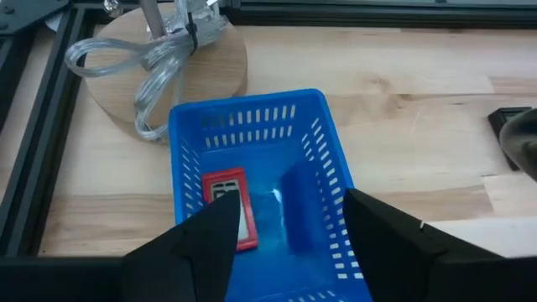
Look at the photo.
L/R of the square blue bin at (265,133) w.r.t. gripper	left
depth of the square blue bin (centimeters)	23.6
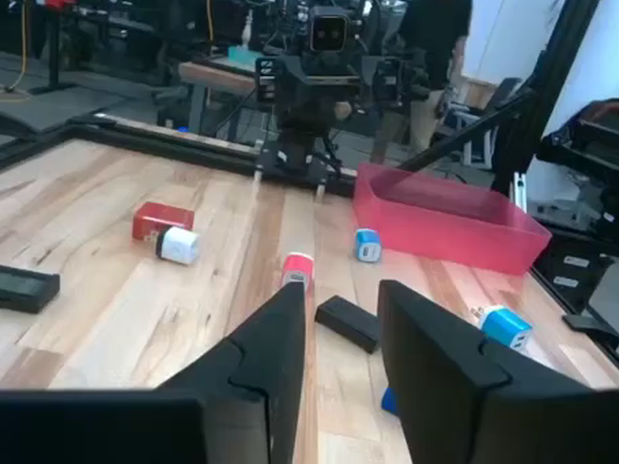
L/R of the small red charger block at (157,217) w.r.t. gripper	left
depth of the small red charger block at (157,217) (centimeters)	47.0
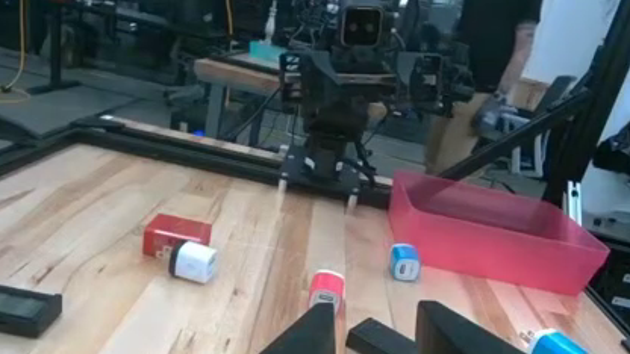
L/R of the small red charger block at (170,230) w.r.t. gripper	left
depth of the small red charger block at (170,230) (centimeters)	46.9
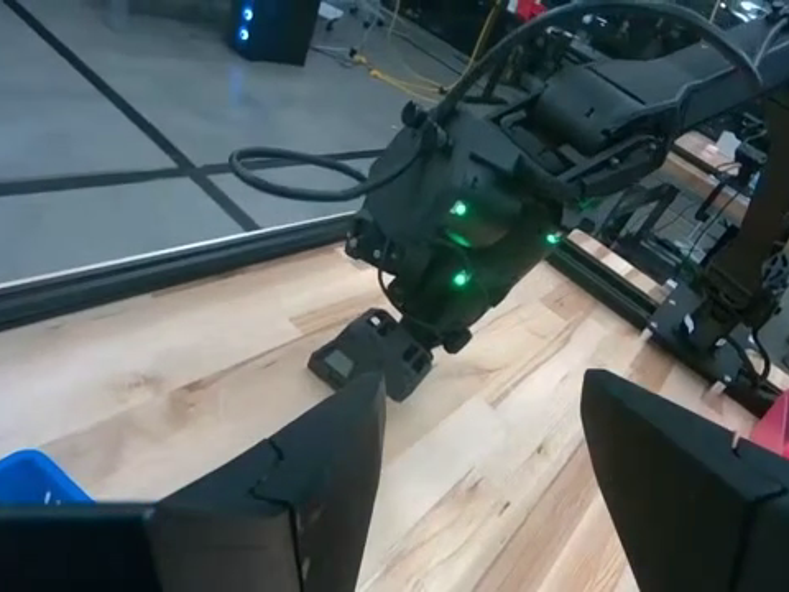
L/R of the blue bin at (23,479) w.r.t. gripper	left
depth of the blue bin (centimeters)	24.0
